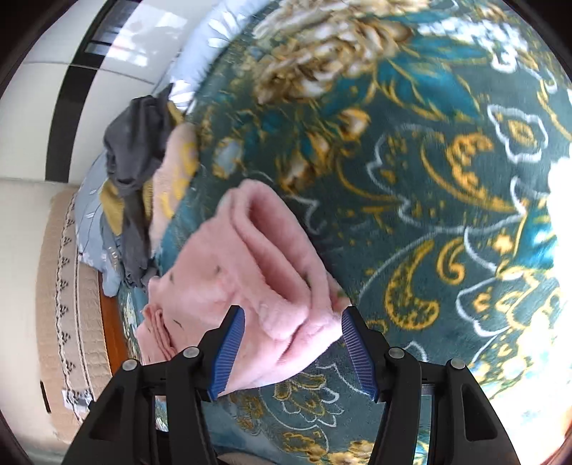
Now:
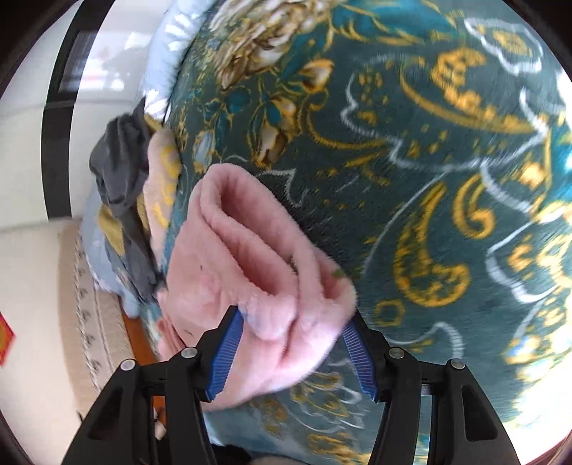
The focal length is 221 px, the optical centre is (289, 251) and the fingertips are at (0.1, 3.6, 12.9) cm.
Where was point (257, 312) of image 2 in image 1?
[276, 315]
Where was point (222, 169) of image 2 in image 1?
[255, 186]
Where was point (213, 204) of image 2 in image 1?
[245, 216]
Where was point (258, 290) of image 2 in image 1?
[279, 297]
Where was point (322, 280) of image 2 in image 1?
[330, 296]
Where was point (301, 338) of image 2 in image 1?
[305, 340]
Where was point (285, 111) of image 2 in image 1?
[318, 148]
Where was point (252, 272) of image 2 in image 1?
[274, 281]
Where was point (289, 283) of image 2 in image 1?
[304, 295]
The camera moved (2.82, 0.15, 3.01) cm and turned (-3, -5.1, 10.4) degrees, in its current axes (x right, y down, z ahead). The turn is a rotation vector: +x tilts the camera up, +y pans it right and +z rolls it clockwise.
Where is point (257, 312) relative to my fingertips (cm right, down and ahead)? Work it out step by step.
In image 1: (276, 315)
Lens distortion: small
Corrected for the turn = (276, 315) rotated by (3, 5.1, -10.4) degrees = (306, 302)
Disparity in x = 306 - 257 = 49 px
Pixels from centre = 306 - 289 = 17 px
Depth = (focal length * move right - pixels from centre * move ahead) / disparity = (221 * 2.82 - 17 * 3.01) / 49 = (623.22 - 51.17) / 49 = 572.05 / 49 = 11.7 cm
Right of the camera = (x - centre x) * depth / focal length = (257 - 289) * 11.7 / 221 = -1.7 cm
Down from the camera = (y - centre y) * depth / focal length = (312 - 251) * 11.7 / 221 = 3.2 cm
From the fingertips = (right, down, depth) - fingertips = (-1.7, 3.2, 11.7) - (0.1, 3.6, 12.9) = (-1.8, -0.4, -1.2) cm
Between the fingers? yes
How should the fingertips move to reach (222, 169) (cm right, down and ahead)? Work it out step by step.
In image 1: (255, 186)
Lens distortion: too large to triangulate
Depth ≈ 15.3 cm
Right of the camera ≈ -5.0 cm
Down from the camera ≈ -6.2 cm
From the fingertips = (right, down, depth) - fingertips = (-5.0, -6.2, 15.3) - (0.1, 3.6, 12.9) = (-5.1, -9.8, 2.4) cm
Between the fingers? no
